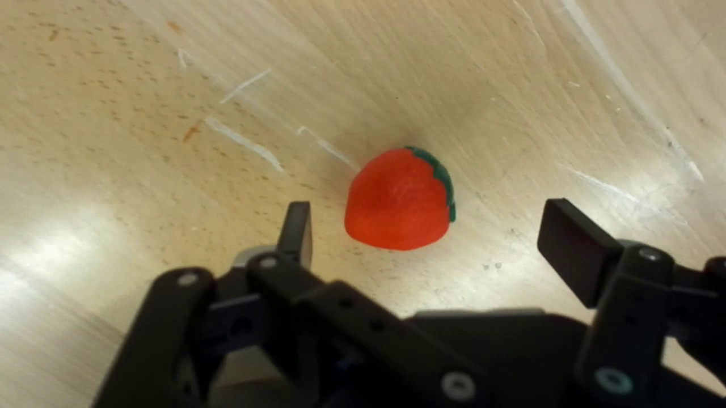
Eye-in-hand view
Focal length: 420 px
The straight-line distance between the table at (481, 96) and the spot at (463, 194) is 48 millimeters.
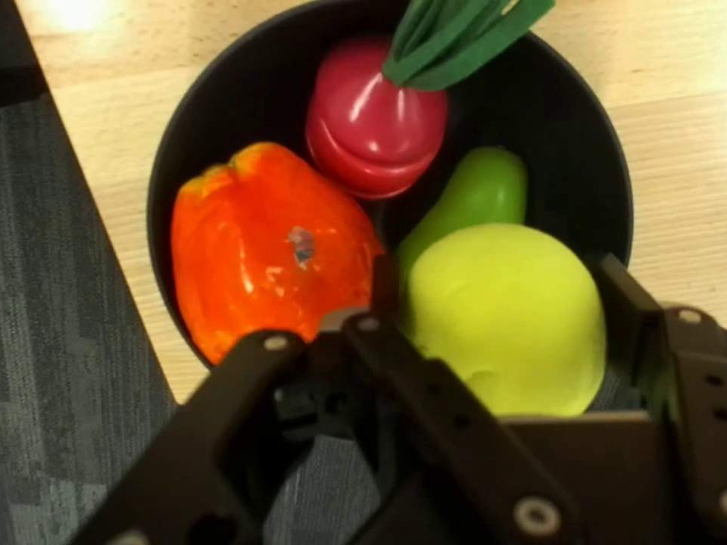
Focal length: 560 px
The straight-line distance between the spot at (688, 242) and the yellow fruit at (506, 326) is 170 millimeters.
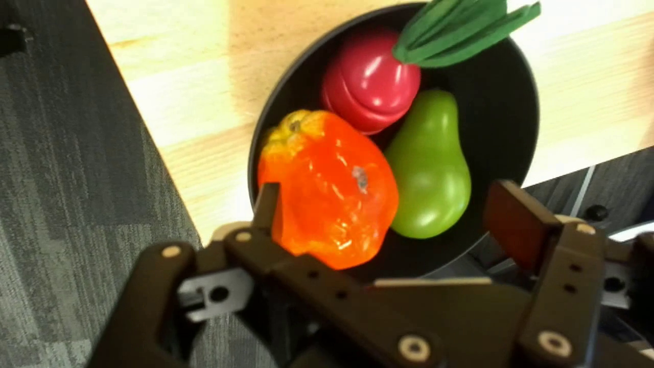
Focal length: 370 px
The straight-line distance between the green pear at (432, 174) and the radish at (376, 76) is 75 millimeters.
